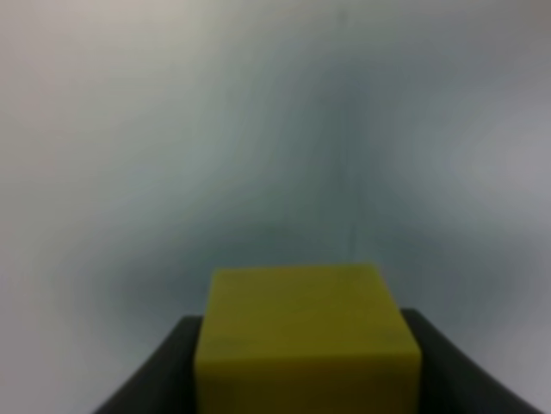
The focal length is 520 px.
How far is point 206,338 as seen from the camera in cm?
10.1

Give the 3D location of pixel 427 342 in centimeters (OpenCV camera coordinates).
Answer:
(2.9, 2.5, 9.9)

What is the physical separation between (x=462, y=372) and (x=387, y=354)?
0.044ft

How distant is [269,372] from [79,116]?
11.4cm

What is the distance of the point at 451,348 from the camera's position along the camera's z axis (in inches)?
3.73

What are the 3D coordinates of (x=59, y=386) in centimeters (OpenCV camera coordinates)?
(-8.2, 6.7, 20.0)

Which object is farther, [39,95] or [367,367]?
[39,95]

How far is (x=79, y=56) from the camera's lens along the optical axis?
6.45 inches

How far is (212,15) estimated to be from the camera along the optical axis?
16.4 centimetres

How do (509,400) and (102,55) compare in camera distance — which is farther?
(102,55)

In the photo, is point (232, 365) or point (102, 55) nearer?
point (232, 365)

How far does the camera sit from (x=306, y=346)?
98 millimetres

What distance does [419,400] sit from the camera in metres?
0.097

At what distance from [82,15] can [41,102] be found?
0.030 meters

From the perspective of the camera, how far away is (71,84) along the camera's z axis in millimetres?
166

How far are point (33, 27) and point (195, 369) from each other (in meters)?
0.122

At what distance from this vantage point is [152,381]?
88mm

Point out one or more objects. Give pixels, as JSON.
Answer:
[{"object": "yellow cube", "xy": [306, 331]}]
